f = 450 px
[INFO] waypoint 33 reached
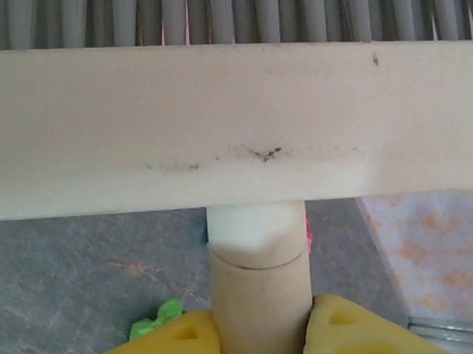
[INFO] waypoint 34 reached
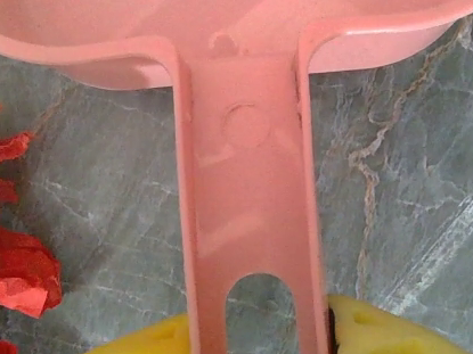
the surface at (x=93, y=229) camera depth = 13.4 cm.
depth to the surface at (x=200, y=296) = 8.4 cm.
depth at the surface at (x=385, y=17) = 8.3 cm.
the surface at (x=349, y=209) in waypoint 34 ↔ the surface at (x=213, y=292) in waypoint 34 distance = 6.0 cm.
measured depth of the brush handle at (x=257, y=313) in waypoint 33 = 8.2 cm.
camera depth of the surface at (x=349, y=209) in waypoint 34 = 13.0 cm.
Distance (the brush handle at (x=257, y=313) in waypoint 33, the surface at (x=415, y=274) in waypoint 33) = 80.3 cm.
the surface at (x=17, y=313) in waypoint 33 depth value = 28.8 cm.
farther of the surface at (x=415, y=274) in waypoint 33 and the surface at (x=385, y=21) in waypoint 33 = The surface at (x=415, y=274) in waypoint 33.
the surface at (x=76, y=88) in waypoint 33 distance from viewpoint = 7.0 cm.
